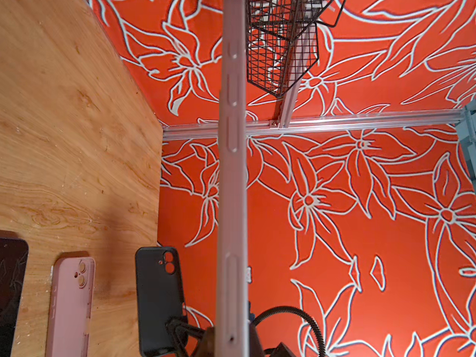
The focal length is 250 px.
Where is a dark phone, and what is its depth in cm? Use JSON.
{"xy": [160, 293], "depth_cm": 43.4}
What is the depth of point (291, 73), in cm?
60.8
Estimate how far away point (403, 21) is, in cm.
49.6
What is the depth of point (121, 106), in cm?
52.7
